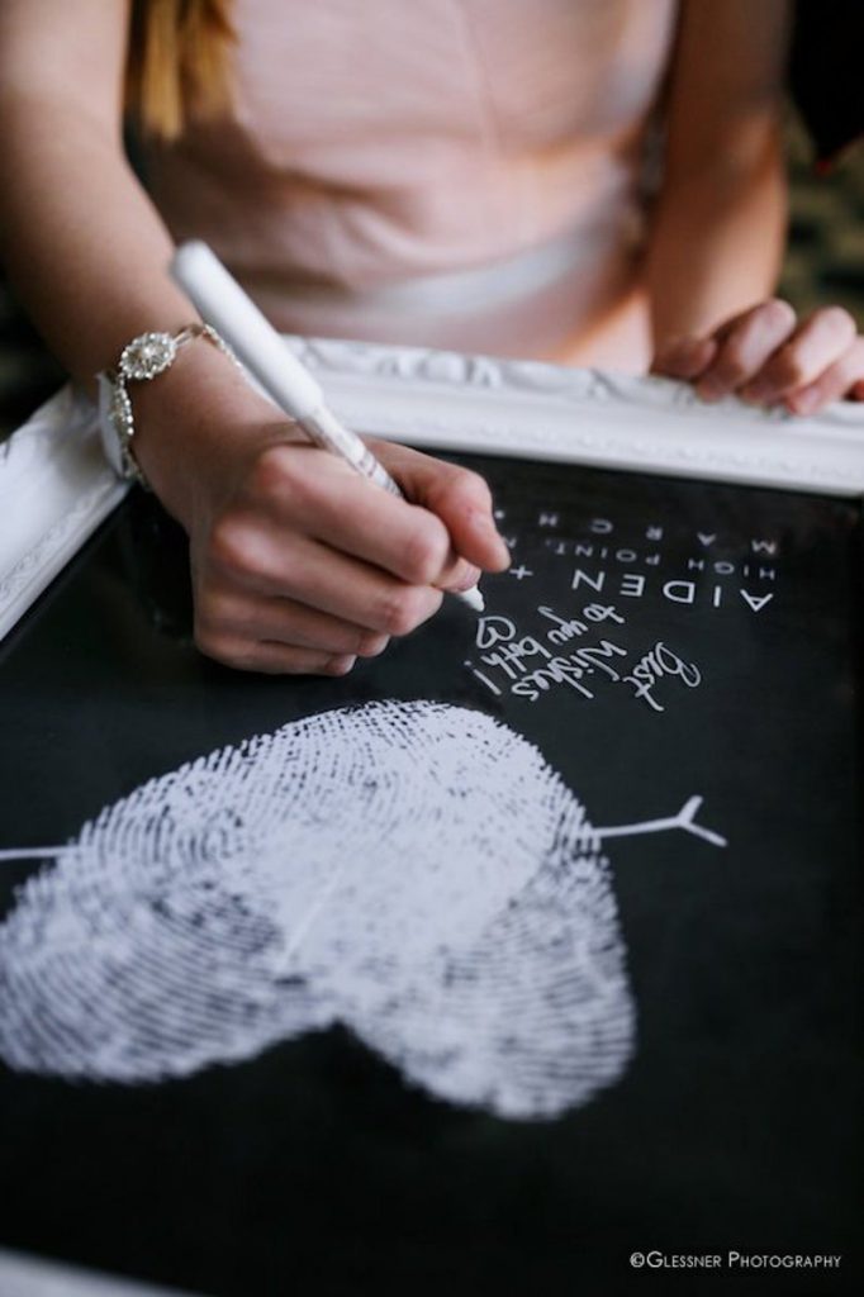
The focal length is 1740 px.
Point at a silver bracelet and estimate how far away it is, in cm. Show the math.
Location: (141, 371)
Edges: (105, 455), (185, 324)
Apparent size = √((185 − 105)² + (455 − 324)²) = 153 px
Real size ≈ 4.2 cm
Distance from the camera = focal length × real size / apparent size = 1740 × 4.2 / 153 = 47.8 cm
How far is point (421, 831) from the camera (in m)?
0.383
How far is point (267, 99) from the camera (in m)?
0.599
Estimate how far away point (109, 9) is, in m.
0.562
